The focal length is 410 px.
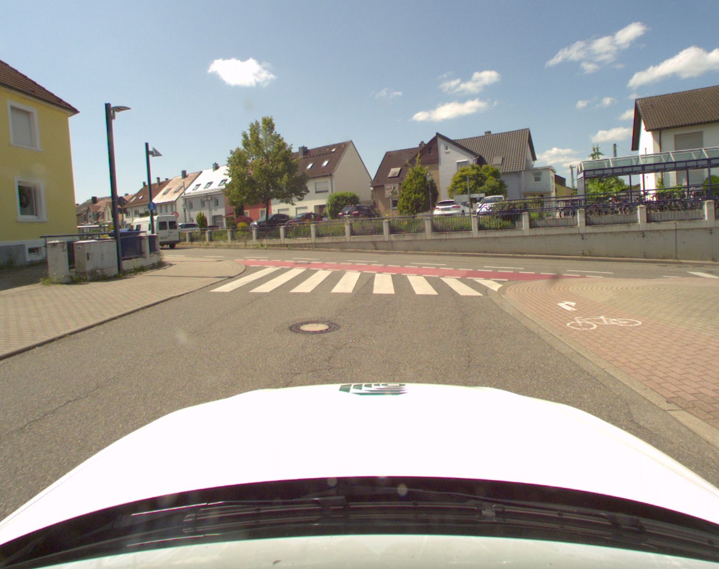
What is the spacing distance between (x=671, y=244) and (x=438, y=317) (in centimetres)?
1744

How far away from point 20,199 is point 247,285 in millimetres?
13127

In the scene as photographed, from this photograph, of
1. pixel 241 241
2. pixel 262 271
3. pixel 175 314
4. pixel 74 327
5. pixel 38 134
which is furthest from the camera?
pixel 241 241

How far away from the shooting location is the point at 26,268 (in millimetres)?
15764

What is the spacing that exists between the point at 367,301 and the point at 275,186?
77.3 feet

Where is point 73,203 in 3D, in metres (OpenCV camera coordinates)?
(-13.80, -3.89, 19.54)

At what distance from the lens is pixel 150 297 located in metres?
9.06

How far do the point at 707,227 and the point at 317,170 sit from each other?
140ft

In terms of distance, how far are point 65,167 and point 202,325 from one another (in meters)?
17.9

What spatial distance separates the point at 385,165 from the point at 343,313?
141 feet

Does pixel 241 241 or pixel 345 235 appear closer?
pixel 345 235

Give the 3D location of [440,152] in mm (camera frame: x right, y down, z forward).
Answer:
(8595, -13706, 41395)

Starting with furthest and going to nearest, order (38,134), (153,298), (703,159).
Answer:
(703,159) > (38,134) > (153,298)

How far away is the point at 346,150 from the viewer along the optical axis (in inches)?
2069

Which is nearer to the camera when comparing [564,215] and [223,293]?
[223,293]

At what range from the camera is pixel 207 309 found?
26.0 feet

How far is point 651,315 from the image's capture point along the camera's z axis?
6198 mm

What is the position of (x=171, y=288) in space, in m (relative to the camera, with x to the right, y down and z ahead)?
(-4.64, 0.08, 10.26)

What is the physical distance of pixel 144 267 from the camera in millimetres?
15144

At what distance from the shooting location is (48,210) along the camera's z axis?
18.0 m

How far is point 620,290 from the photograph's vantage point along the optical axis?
8.77 m

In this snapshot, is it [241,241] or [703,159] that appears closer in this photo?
[703,159]

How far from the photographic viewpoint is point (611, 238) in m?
19.2
